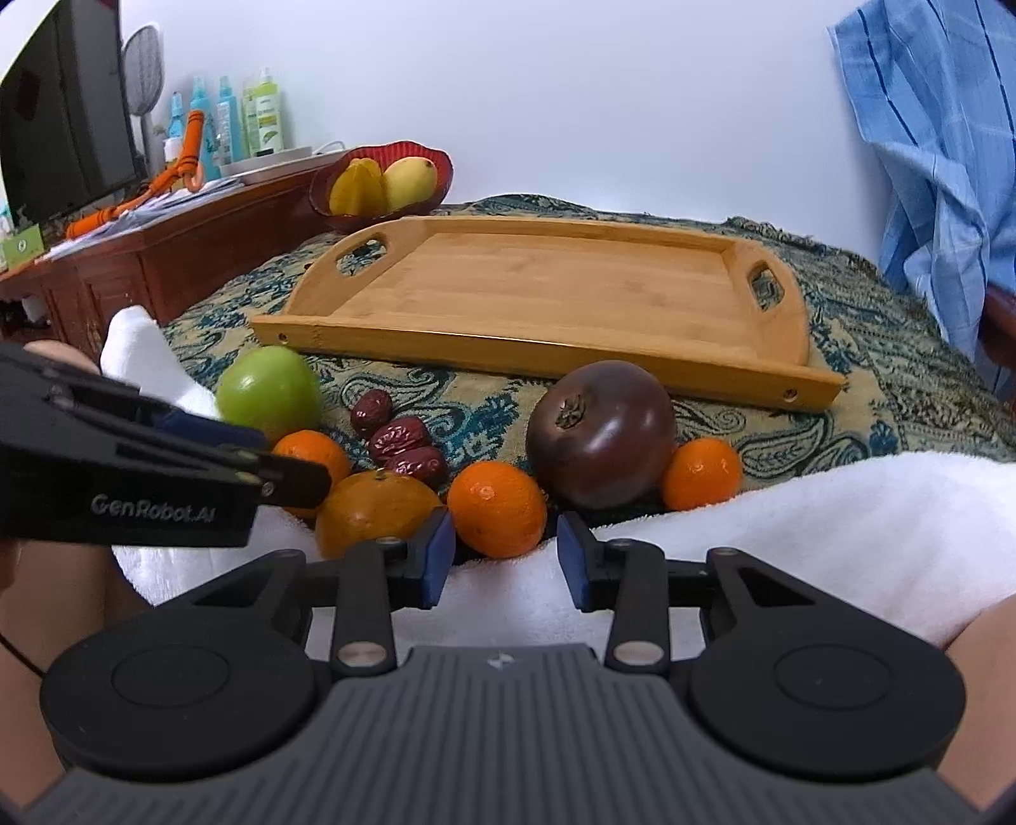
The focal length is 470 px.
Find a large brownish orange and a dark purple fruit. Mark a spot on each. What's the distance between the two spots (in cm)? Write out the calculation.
Large brownish orange: pixel (375, 502), depth ≈ 16.6 cm
Dark purple fruit: pixel (601, 428), depth ≈ 17.5 cm
Offset across the image ≈ 8.8 cm
Depth offset = 17.5 - 16.6 = 0.9 cm
Total distance = √(offset across the image² + depth offset²) = √(8.8² + 0.9²) = 8.8 cm
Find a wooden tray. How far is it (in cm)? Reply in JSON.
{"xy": [516, 296], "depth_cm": 33.5}
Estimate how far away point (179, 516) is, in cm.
8.9
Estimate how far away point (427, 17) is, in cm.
62.8
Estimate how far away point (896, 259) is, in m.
0.557
